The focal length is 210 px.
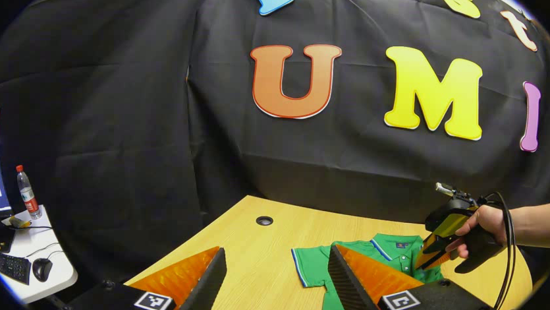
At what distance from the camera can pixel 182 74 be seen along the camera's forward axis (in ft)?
2.392

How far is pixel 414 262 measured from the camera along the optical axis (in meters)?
0.365

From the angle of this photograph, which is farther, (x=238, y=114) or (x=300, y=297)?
(x=238, y=114)

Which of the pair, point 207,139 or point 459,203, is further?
point 207,139

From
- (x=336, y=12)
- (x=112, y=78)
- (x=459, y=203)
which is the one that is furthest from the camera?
(x=336, y=12)

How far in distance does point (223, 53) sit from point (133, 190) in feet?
2.250

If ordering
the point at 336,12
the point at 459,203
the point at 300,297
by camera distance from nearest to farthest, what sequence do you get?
1. the point at 459,203
2. the point at 300,297
3. the point at 336,12

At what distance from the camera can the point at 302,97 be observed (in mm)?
684

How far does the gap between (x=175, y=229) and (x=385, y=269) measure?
90.1cm

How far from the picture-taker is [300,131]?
699 mm

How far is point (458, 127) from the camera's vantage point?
18.82 inches

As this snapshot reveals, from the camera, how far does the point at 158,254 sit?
28.33 inches

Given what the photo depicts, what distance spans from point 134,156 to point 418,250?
3.123 ft

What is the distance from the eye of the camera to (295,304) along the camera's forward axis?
297 millimetres

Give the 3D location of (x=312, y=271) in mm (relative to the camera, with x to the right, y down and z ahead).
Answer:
(82, 290, 394)

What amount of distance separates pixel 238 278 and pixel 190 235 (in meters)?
0.583

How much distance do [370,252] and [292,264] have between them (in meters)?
0.207

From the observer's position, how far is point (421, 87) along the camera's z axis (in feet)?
1.692

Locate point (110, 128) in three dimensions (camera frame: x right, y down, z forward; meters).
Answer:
(-0.551, -0.111, 0.545)

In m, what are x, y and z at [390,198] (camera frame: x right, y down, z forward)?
(0.378, 0.157, 0.603)

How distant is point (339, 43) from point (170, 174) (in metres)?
0.831

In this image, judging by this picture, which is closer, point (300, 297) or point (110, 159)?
point (300, 297)

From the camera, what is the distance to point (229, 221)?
607mm
